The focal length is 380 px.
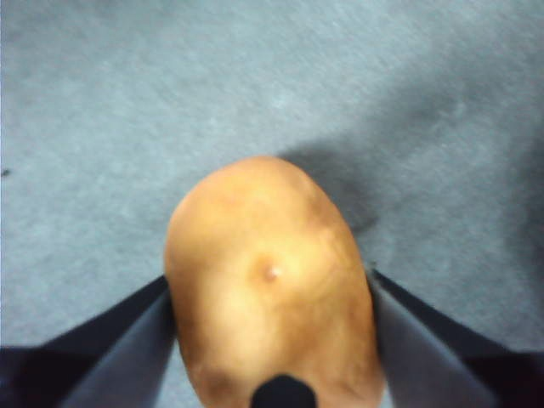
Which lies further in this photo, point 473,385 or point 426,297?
point 426,297

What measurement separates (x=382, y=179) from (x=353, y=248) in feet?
0.148

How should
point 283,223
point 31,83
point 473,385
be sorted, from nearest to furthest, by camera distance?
1. point 473,385
2. point 283,223
3. point 31,83

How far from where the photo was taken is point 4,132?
0.137 metres

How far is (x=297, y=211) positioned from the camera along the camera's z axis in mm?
98

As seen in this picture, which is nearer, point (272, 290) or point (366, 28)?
point (272, 290)

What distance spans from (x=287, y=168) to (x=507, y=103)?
9.4 centimetres

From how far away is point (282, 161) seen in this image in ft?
0.369

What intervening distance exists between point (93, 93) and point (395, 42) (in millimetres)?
111

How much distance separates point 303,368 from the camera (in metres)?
0.087

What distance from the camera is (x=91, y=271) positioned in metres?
0.141

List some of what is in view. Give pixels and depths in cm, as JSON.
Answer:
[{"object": "potato", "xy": [269, 292], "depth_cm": 8.9}]

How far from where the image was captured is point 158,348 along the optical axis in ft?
0.340

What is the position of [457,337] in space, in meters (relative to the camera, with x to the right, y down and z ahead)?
(0.041, 0.031, 0.088)

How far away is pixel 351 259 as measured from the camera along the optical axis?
10.3cm

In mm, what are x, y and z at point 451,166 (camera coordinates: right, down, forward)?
(65, -14, 144)

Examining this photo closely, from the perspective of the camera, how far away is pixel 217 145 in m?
0.140

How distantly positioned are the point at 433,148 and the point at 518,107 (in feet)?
0.116
